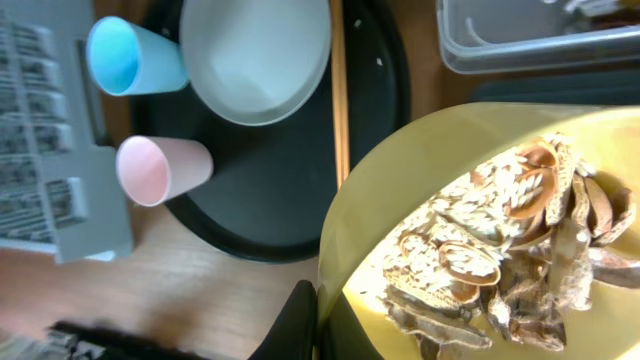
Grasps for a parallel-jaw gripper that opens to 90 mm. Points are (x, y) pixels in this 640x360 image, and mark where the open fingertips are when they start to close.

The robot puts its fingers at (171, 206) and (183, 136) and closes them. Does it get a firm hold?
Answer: Yes

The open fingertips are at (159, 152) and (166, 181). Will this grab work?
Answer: No

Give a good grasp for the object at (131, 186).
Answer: [[153, 128], [172, 205]]

